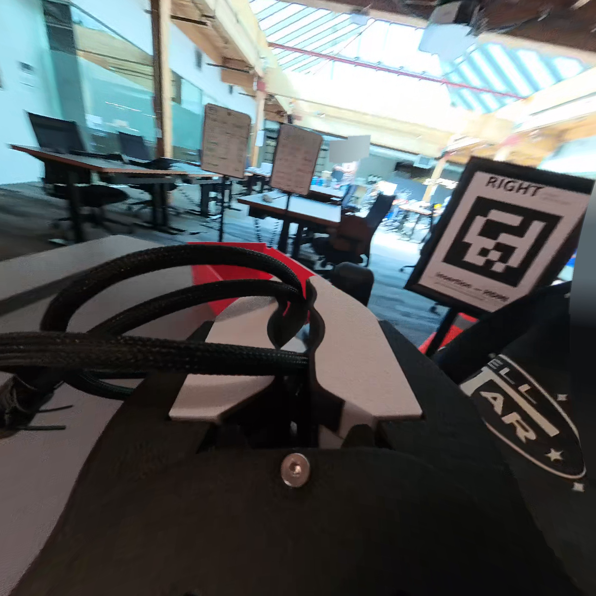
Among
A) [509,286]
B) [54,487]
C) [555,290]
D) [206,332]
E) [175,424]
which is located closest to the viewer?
[175,424]

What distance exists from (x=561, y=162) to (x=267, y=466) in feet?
24.54

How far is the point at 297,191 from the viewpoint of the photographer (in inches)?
59.53

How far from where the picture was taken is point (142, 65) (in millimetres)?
4746

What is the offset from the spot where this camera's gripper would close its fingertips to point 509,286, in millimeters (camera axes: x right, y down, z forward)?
(451, -14, 389)

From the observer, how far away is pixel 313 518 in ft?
0.14

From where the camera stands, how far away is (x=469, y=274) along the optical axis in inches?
22.04

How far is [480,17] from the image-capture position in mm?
2533

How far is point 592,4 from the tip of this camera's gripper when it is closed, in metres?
5.20

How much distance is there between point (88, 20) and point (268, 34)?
287.3cm

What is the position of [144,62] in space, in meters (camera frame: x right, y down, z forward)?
(-2.910, -4.470, 4.741)

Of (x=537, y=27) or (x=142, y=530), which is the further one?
(x=537, y=27)

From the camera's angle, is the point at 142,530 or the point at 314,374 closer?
the point at 142,530

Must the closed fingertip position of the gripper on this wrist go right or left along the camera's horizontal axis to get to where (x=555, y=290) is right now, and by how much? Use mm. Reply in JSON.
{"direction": "right", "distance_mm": 298}

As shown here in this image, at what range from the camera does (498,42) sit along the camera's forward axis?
3044mm

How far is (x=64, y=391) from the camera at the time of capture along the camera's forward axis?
30.8 centimetres

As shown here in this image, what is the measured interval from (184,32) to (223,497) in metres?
7.51

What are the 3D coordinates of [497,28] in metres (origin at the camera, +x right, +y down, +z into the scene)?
(2.292, -3.094, 2.869)

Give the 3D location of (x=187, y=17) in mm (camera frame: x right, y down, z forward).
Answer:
(-2000, -5060, 4506)

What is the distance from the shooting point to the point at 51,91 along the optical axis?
3.99m

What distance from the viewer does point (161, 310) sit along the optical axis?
8.7cm

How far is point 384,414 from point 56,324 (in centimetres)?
10.0

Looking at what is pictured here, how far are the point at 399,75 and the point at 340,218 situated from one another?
190.01 inches

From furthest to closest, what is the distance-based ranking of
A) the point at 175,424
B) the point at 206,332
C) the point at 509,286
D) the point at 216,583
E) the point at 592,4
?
the point at 592,4 → the point at 509,286 → the point at 206,332 → the point at 175,424 → the point at 216,583

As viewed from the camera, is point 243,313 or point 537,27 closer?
point 243,313

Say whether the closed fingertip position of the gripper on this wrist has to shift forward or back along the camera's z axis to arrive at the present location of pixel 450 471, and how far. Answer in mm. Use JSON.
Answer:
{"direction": "back", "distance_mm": 91}

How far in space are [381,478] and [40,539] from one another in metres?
0.30
